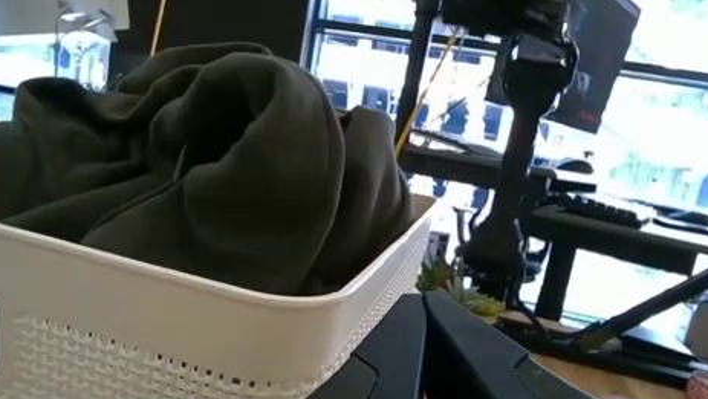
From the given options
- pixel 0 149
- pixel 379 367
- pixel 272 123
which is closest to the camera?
pixel 379 367

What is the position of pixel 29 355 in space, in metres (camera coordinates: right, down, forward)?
(-0.095, 0.046, 0.143)

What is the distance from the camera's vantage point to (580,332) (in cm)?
69.4

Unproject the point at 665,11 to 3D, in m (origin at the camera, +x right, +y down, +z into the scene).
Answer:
(1.794, -1.080, 2.846)

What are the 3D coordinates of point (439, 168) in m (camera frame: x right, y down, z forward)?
(0.203, -0.071, 1.171)

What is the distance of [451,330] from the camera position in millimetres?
80

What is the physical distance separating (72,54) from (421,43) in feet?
10.74

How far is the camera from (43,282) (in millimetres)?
136

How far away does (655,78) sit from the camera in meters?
2.88

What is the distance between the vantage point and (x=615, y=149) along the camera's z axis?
296.3 centimetres

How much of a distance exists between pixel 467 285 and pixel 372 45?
3.03 metres

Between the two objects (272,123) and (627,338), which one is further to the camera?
(627,338)

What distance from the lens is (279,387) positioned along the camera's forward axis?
0.13 m

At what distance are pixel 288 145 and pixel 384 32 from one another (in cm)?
345.4

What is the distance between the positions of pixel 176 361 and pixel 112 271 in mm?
29

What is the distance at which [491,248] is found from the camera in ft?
2.28

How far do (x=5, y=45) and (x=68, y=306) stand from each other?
444.2 centimetres

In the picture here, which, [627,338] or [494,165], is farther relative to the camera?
[494,165]

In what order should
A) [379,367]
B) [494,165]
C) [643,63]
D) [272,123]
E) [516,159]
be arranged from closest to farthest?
[379,367] → [272,123] → [516,159] → [494,165] → [643,63]

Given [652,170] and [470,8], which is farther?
[652,170]

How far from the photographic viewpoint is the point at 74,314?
0.14 meters

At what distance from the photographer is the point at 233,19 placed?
350.4 centimetres

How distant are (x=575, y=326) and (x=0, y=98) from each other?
165.80 inches
